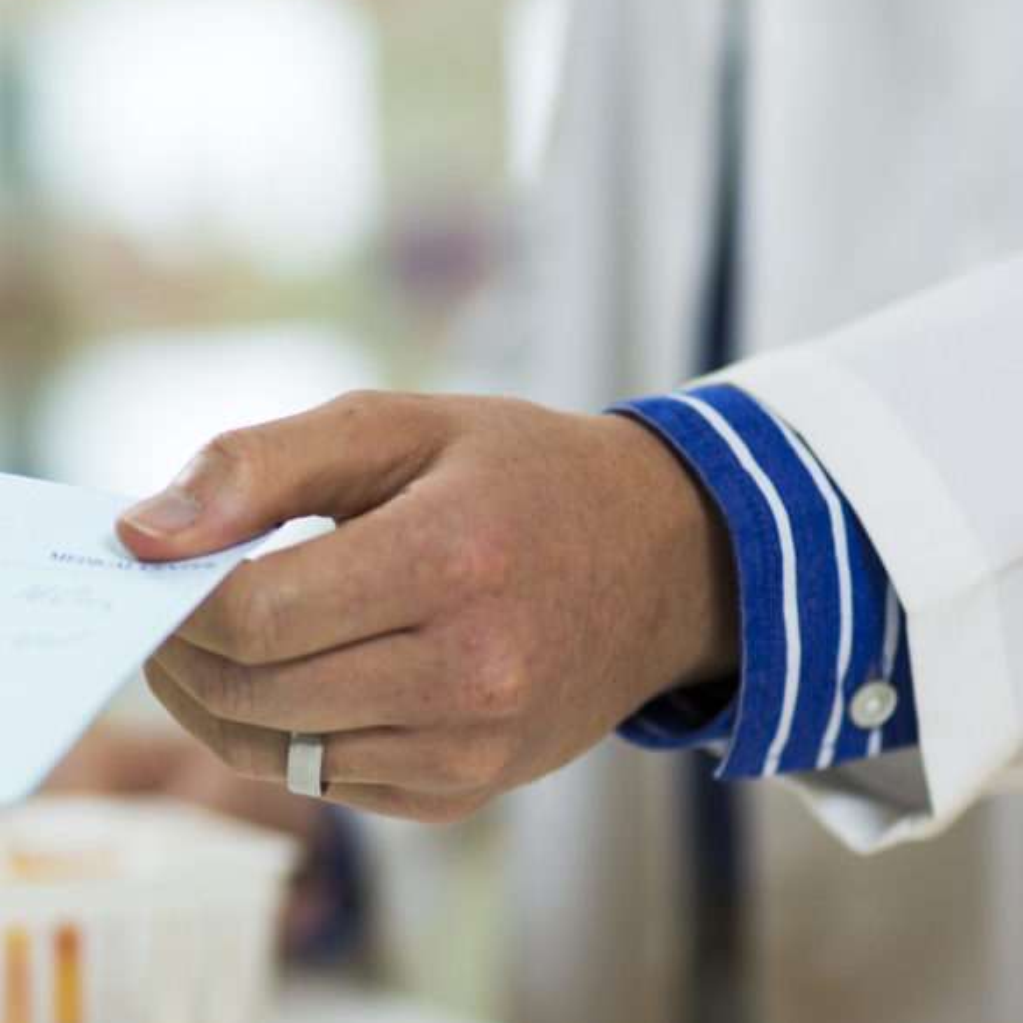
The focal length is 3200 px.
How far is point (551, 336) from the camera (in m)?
0.989
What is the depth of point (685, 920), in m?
0.951
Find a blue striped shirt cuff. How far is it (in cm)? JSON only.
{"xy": [785, 604], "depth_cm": 67.0}
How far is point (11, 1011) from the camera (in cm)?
81.1
